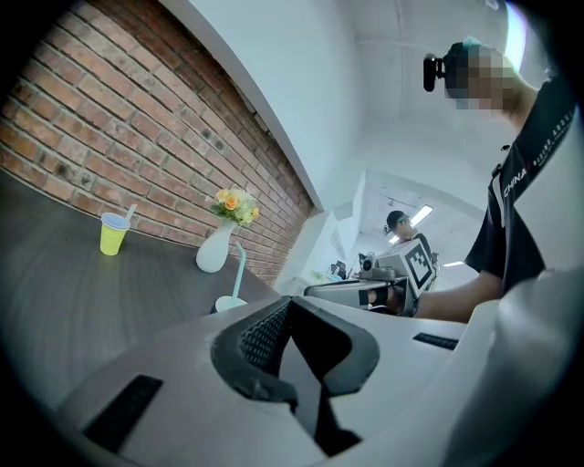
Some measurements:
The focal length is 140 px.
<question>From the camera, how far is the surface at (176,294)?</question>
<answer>It's about 9.7 inches away.</answer>
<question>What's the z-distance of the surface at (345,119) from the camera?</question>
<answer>It's 40.2 inches away.</answer>
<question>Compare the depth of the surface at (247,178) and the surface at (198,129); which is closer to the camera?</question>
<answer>The surface at (198,129), it seems.</answer>
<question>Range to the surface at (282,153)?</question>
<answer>Maybe 31.2 inches.</answer>
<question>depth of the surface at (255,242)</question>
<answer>It's roughly 35.7 inches from the lens.</answer>
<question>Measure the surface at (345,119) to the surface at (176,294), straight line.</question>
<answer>Close to 63.5 inches.</answer>
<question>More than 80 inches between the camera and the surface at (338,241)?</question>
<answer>Yes</answer>
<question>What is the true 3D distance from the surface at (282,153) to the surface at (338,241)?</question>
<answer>Just about 80.3 inches.</answer>
